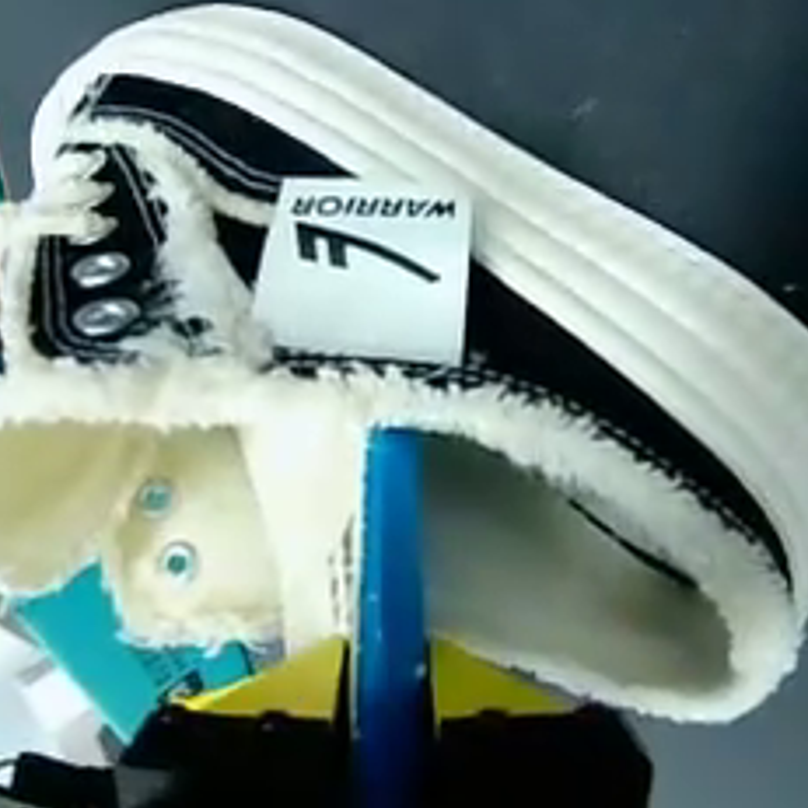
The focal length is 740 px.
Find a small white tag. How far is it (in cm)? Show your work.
Pixel: (369, 253)
Edge pixels: (263, 257), (465, 277)
Apparent size = sqrt((465 - 263)^2 + (277 - 257)^2) = 203 px
Physical size: about 3.4 cm
Distance = focal length * physical size / apparent size = 740 * 3.4 / 203 = 12.4 cm
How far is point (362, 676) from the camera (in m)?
0.091
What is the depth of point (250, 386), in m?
0.106
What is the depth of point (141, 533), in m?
0.162
